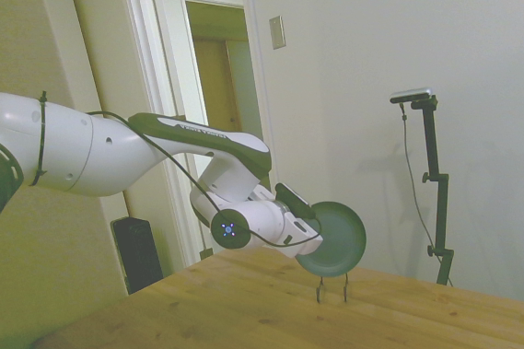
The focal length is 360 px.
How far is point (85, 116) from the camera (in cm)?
47.0
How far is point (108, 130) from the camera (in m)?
0.48
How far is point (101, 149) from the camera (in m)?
0.47
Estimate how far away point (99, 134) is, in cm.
47.1
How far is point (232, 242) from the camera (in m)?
0.60
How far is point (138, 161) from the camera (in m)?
0.50
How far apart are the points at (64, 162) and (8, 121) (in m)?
0.07
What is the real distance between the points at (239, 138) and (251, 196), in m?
0.18
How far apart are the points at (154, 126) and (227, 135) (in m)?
0.13
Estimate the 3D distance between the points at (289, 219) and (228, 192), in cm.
13.7
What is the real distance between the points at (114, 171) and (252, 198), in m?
0.33
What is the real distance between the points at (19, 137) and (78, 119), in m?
0.07
